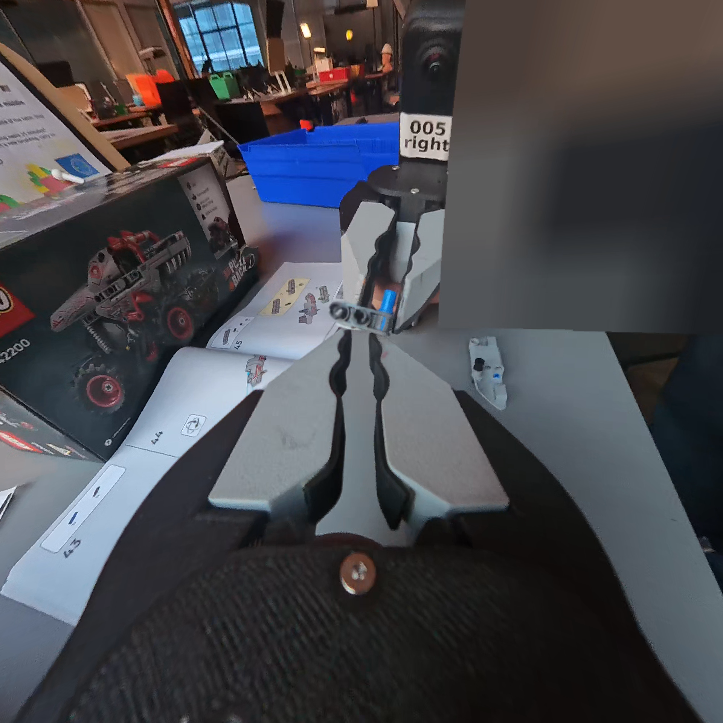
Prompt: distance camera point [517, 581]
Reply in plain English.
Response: 49 mm from the camera.

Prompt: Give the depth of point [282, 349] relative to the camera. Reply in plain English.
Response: Around 286 mm.

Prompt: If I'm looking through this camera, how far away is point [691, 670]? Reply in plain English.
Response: 123 mm, roughly.

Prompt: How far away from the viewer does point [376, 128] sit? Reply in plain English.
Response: Somewhere near 631 mm.

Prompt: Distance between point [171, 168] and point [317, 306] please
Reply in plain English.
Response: Somewhere around 181 mm.

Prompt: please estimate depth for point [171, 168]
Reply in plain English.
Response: Close to 277 mm.

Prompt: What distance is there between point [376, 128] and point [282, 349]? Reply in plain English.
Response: About 596 mm.

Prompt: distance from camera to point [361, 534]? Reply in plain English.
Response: Approximately 172 mm.

